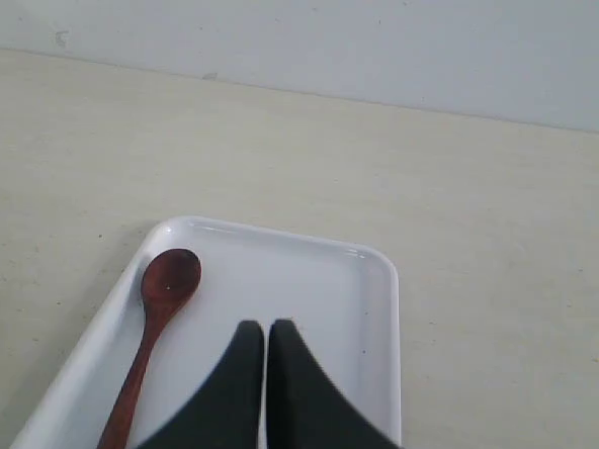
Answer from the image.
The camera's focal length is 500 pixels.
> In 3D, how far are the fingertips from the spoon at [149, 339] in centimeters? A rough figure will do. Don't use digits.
twenty-two centimetres
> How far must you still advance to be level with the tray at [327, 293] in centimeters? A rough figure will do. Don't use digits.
twenty-three centimetres
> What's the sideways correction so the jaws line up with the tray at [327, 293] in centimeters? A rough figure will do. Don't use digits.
right four centimetres
